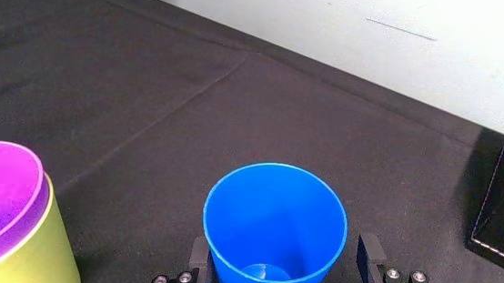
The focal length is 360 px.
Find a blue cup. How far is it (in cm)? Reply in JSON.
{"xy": [274, 221], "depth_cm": 18.9}
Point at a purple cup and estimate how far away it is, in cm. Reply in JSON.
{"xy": [7, 182], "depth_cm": 17.6}
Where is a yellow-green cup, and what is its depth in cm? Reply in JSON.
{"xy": [24, 275], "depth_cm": 15.0}
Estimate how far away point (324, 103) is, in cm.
35.8
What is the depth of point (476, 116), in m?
0.601
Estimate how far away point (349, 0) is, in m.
0.629
